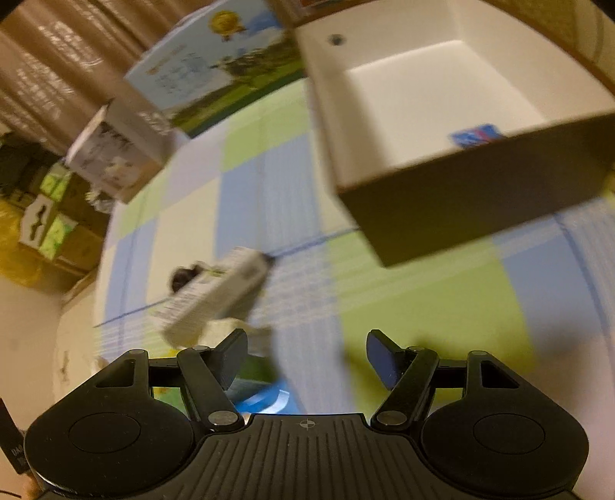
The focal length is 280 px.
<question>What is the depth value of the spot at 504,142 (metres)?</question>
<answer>about 0.115 m</answer>
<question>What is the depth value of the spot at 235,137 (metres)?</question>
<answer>about 0.436 m</answer>
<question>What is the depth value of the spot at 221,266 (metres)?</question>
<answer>about 0.282 m</answer>
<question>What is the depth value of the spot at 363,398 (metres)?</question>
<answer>about 0.209 m</answer>
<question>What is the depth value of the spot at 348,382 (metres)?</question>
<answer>about 0.220 m</answer>
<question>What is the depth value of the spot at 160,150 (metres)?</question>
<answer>about 0.529 m</answer>
